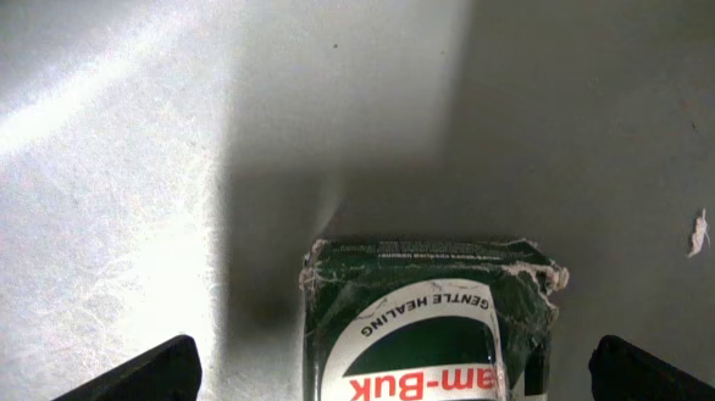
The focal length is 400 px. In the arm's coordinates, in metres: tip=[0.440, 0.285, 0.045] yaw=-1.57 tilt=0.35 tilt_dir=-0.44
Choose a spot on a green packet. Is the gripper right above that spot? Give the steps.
Green packet: pixel (431, 315)
Where the gripper would land: (388, 360)
Gap right in the picture ≈ 0.008 m
Gap up in the picture ≈ 0.014 m
Picture right, in the arm's axes = (cos(yaw), sin(yaw)) = (cos(-1.57), sin(-1.57)) = (0.001, -1.000)
Picture up, in the arm's axes = (-sin(yaw), cos(yaw)) = (1.000, 0.001)
Move = gap right × picture right + gap up × picture up = 0.008 × (0.001, -1.000) + 0.014 × (1.000, 0.001) = (0.014, -0.008) m
New position = tip + move = (0.440, 0.285) + (0.014, -0.008) = (0.454, 0.277) m
Length of the move = √(0.014² + (-0.008)²) = 0.016 m
Lined up (within 0.02 m)? 0.016 < 0.02, so yes
